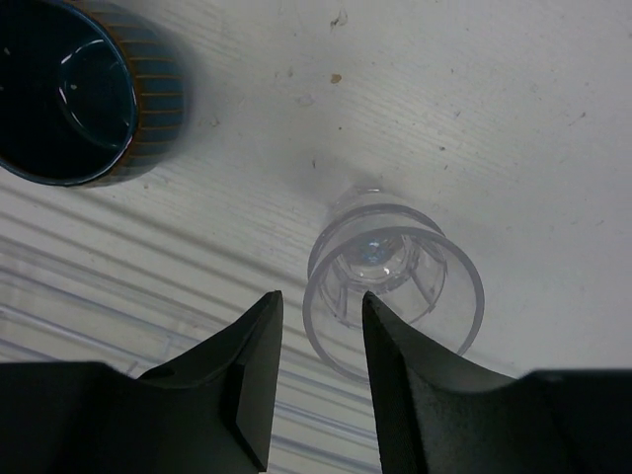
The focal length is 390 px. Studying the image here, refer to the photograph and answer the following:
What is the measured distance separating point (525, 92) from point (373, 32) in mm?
88

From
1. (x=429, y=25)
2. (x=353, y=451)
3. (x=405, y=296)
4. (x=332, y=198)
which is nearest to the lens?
(x=429, y=25)

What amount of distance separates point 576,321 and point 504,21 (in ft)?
0.64

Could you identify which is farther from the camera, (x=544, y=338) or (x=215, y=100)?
(x=544, y=338)

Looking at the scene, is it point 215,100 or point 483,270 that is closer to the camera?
point 215,100

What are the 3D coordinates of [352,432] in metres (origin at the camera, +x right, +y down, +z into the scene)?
(0.022, 0.146, 0.299)

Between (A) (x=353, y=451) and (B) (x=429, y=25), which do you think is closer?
(B) (x=429, y=25)

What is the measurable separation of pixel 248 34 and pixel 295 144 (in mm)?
60

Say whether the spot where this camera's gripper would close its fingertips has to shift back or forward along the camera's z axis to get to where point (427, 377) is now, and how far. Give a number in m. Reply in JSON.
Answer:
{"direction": "back", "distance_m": 0.088}

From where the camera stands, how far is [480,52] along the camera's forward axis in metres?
0.20

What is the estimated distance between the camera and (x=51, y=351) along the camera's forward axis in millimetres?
271

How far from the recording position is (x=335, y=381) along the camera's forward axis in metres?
0.28

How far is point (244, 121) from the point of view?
0.700 feet

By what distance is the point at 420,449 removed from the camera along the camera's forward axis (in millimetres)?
65

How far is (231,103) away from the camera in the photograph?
0.21m

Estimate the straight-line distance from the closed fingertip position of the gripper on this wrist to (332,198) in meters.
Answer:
0.09

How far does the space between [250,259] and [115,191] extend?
0.09 meters

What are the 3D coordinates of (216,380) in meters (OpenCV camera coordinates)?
(-0.017, 0.022, 0.062)

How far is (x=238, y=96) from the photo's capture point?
0.21 m

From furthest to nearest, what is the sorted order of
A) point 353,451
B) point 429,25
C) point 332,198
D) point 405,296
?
point 353,451
point 405,296
point 332,198
point 429,25

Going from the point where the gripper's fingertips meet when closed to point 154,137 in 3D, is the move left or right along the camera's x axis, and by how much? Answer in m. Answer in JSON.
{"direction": "left", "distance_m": 0.072}

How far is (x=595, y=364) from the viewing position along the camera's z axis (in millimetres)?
34

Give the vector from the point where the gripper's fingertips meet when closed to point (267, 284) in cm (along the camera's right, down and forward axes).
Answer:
(-3.5, 0.9, 10.1)

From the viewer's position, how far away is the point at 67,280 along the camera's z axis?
0.25m

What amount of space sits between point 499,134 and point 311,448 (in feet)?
0.87

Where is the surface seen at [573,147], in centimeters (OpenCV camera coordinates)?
(14.1, -5.4, 21.8)

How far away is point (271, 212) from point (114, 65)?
0.11m
